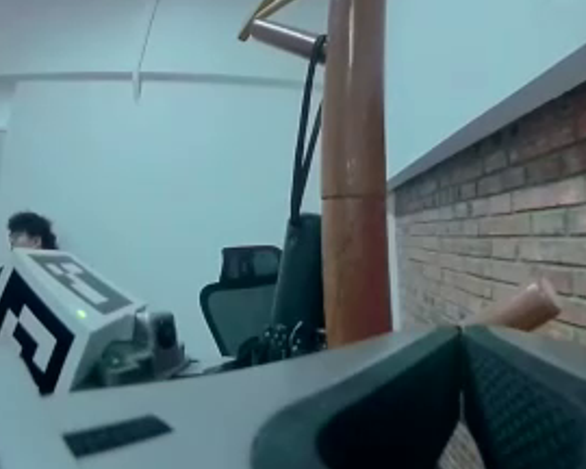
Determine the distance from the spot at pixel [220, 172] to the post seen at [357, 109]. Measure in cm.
It comes to 196.8 cm.
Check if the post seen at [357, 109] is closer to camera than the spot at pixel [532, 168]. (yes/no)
Yes.
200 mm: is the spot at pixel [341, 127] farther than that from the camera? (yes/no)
No.
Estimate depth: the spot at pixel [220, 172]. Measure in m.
Roughly 2.045 m from the viewpoint.
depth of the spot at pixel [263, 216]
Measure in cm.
Maybe 202.1 cm.
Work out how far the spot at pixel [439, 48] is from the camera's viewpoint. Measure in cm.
Looks like 70.5 cm.
